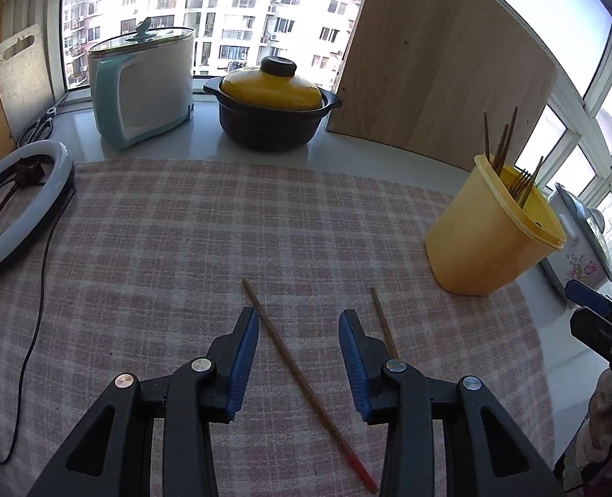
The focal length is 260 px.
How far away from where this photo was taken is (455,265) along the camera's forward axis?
0.257 metres

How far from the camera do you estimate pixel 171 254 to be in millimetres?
222

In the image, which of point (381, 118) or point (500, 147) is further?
point (381, 118)

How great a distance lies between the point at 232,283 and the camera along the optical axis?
8.83 inches

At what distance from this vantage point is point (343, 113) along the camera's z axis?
1.356ft

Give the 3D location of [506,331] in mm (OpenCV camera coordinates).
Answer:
(280, 115, 272)

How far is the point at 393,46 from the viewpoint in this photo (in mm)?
321

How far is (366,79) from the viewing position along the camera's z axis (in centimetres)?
36.7

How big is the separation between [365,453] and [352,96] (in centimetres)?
48.5

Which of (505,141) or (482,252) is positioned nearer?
(505,141)

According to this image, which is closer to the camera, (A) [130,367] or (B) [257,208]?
(A) [130,367]

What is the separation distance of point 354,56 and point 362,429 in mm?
485

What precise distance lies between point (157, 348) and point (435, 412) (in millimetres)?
193

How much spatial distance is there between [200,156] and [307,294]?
23.0 centimetres

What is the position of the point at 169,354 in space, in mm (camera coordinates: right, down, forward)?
(-106, 83, 173)

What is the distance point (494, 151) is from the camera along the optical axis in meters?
0.497

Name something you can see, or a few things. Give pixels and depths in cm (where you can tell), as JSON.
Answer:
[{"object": "black pot", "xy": [271, 104], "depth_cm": 29.0}, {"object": "ring light", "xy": [11, 206]}, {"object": "pink checked cloth", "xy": [194, 236], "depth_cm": 24.1}, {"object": "white cooker", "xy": [143, 83], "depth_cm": 23.3}]

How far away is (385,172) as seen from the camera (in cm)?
40.3
